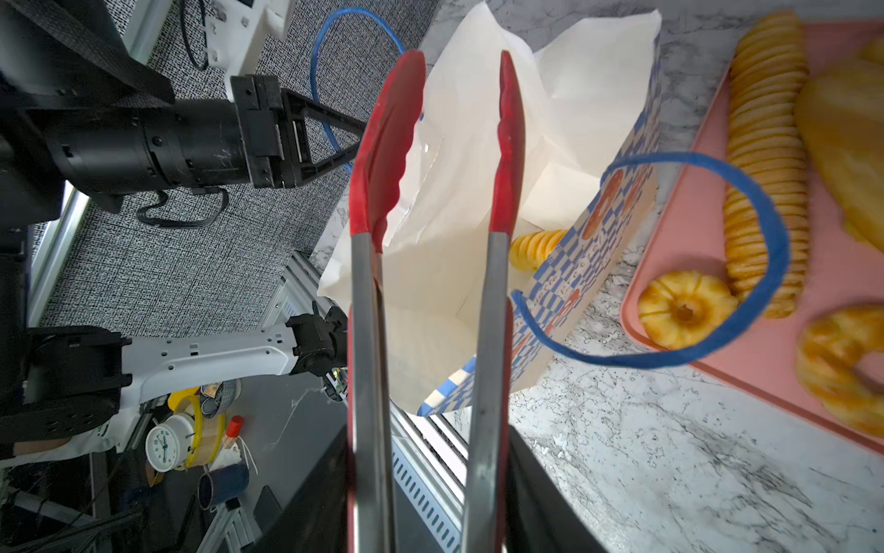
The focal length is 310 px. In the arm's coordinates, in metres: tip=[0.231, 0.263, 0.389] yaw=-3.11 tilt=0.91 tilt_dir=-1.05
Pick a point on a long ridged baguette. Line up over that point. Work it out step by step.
Long ridged baguette: pixel (765, 167)
Going straight down, the gripper lands at: (426, 442)
Error right in the picture ≈ 0.217 m
Error up in the picture ≈ 0.207 m
Picture right, in the arm's axes = (cos(yaw), sin(yaw)) = (cos(-3.11), sin(-3.11)) = (-1.000, -0.032)
Picture up, in the arm's axes = (-sin(yaw), cos(yaw)) = (0.032, -1.000)
Move = error right × picture right + error up × picture up = 0.217 × (-1.000, -0.032) + 0.207 × (0.032, -1.000) = (-0.210, -0.214) m
Target = tip + move = (0.231, 0.263) + (-0.210, -0.214) = (0.021, 0.049) m
Distance to move = √((-0.210)² + (-0.214)²) = 0.300 m
Lined up before the move (within 0.02 m)? 0.300 ≥ 0.02, so no
